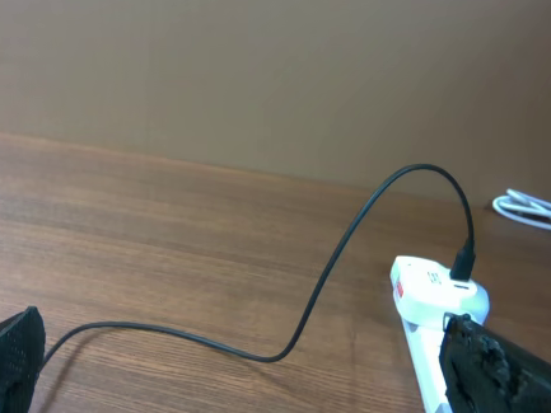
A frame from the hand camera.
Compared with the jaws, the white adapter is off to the right.
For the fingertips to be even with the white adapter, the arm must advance 185 mm.
